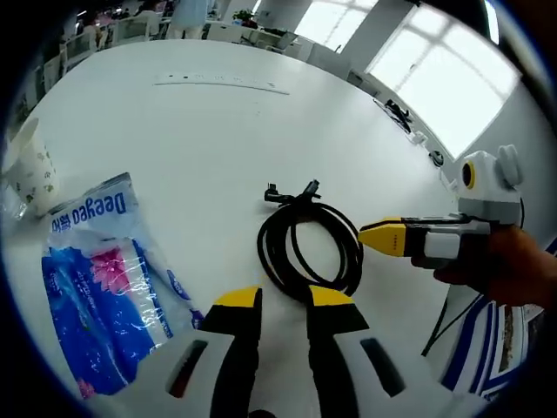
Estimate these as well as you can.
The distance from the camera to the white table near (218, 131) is 20.4 centimeters.
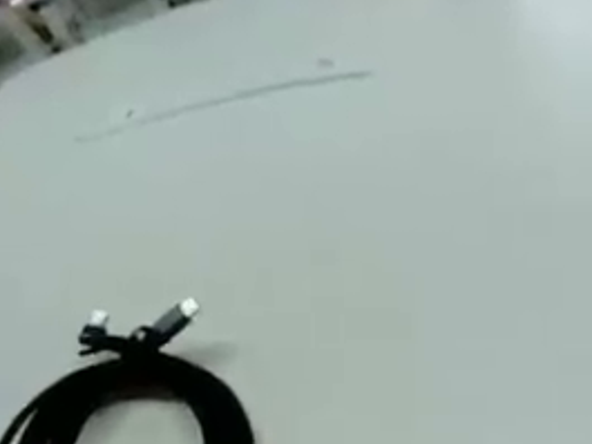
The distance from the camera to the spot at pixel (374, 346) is 18.7 centimeters.
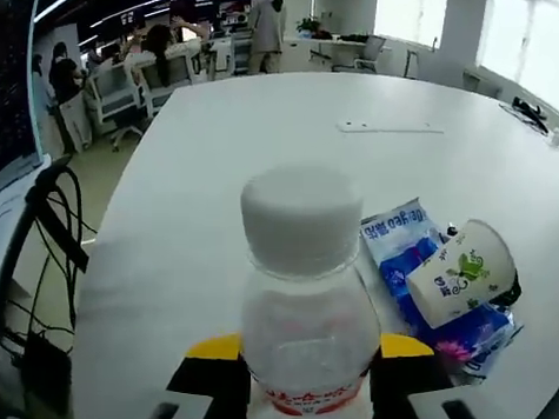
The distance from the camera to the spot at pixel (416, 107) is 62.9 centimeters.
